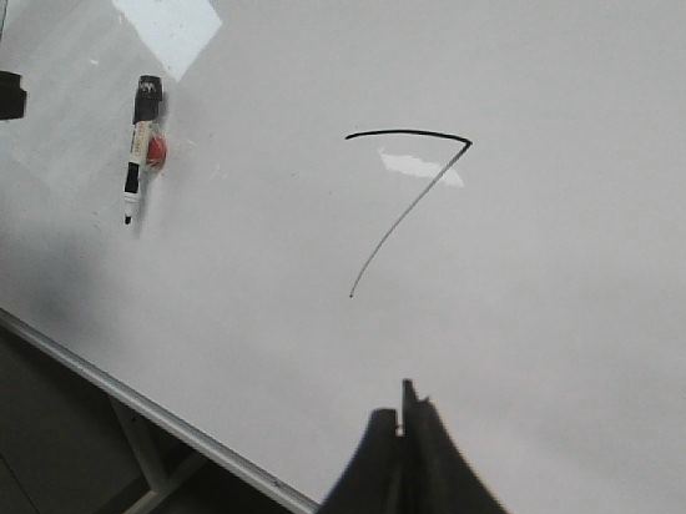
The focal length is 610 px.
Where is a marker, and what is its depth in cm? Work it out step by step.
Location: (147, 92)
Opposite edges: (124, 210), (153, 76)
Apparent size = √((153 - 124)² + (210 - 76)²) = 137 px
True size ≈ 13.7 cm
Distance = focal length · true size / apparent size = 610 · 13.7 / 137 = 61.0 cm
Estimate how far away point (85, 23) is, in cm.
65.8
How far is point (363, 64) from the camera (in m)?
0.482
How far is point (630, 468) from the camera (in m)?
0.371
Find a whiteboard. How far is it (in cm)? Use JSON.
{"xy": [578, 298], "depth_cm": 38.8}
